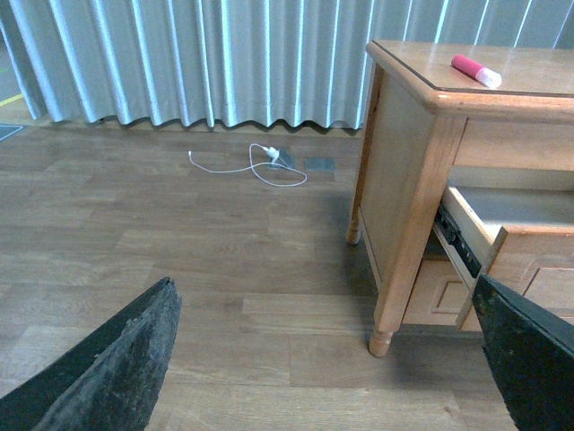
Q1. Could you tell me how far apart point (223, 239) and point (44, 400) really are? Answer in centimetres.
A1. about 98.9 cm

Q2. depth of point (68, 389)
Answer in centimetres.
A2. about 6.2 cm

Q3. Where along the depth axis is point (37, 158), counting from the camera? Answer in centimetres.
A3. about 146.9 cm

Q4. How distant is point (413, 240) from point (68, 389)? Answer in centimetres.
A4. about 51.5 cm

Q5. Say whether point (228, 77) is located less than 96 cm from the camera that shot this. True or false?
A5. false

